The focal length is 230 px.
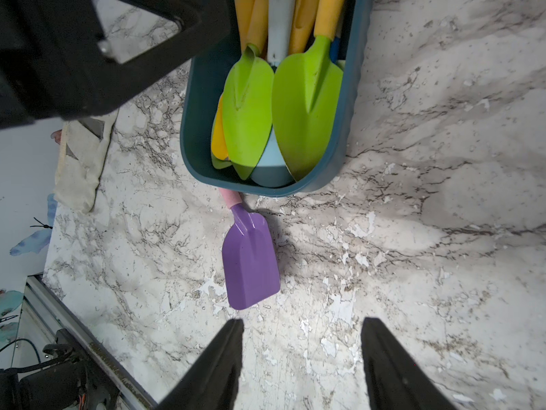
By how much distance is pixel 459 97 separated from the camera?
0.168 metres

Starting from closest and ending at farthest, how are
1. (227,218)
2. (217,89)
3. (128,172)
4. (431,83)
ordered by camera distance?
(431,83) < (217,89) < (227,218) < (128,172)

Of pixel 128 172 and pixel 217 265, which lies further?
pixel 128 172

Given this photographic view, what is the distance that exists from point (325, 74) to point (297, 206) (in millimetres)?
115

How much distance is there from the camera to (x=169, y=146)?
0.355 m

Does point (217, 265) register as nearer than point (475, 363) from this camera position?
No

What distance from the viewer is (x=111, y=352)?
0.394m

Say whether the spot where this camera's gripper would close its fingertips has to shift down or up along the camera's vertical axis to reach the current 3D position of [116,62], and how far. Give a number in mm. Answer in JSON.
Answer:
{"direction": "up", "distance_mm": 103}

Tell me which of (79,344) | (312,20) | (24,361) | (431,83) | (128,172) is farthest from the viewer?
(24,361)

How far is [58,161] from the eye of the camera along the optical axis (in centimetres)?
53.4

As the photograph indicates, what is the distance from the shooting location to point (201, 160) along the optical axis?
9.48 inches

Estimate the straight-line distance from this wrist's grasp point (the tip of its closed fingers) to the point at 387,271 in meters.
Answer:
0.127

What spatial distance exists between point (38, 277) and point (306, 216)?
684 mm

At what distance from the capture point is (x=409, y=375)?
2.42 inches

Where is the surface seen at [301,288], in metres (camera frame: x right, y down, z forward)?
(0.029, 0.077, 0.228)

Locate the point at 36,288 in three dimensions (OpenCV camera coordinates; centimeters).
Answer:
(-50.5, 16.7, 55.0)

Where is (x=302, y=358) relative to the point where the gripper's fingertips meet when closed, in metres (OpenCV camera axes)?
(0.019, 0.089, 0.128)

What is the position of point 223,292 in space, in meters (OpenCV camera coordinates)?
(-0.057, 0.097, 0.280)

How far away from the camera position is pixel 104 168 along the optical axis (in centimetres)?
45.1

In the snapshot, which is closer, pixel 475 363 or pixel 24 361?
pixel 475 363

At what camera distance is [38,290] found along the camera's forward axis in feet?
1.780

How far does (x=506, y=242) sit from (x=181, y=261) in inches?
13.34

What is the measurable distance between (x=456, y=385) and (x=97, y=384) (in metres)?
0.483

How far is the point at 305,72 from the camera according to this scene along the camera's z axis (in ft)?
0.629

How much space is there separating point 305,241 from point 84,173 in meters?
0.447

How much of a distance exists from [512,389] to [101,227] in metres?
0.558

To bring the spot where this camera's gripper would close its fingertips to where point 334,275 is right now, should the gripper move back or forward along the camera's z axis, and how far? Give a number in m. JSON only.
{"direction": "forward", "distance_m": 0.116}
